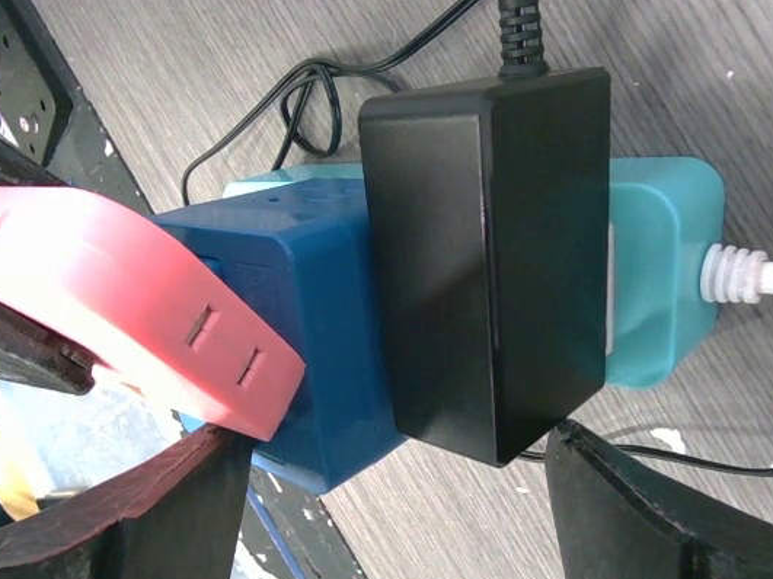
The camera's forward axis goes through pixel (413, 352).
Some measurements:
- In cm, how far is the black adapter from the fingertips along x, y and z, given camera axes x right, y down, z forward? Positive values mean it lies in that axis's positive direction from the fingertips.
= [1.6, -3.4, -4.2]
